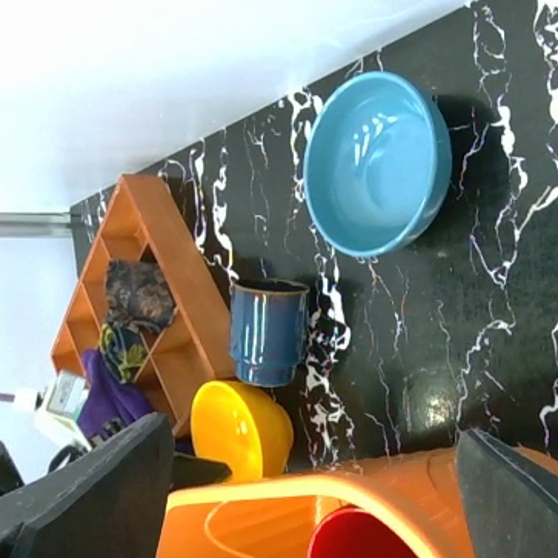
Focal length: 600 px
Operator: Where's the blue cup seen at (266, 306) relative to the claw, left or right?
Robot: left
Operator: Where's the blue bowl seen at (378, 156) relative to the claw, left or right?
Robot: right
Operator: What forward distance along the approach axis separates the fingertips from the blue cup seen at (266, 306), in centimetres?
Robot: 25.3 centimetres
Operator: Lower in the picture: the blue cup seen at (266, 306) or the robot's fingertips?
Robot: the robot's fingertips
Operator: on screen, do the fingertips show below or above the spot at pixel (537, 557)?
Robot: above
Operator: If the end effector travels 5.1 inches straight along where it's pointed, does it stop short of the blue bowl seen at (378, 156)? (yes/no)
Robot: yes
